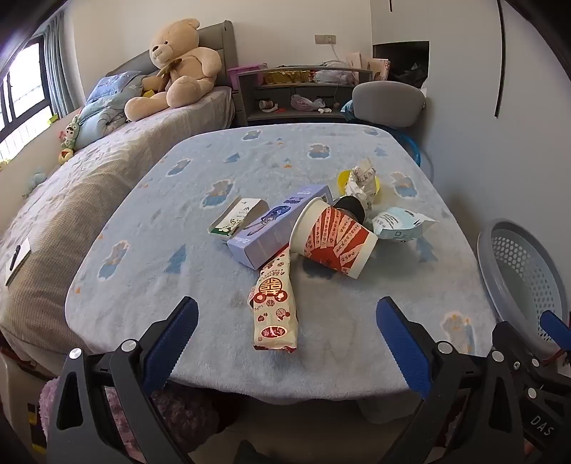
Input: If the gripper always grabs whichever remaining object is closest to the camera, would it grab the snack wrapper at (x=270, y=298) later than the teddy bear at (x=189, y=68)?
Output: no
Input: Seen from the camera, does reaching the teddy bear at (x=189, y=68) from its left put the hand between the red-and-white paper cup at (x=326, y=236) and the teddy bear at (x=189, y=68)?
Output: no
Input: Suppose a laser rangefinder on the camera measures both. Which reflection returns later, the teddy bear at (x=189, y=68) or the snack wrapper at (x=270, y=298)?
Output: the teddy bear
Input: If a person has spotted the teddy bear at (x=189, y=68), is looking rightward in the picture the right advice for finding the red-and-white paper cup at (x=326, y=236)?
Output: yes
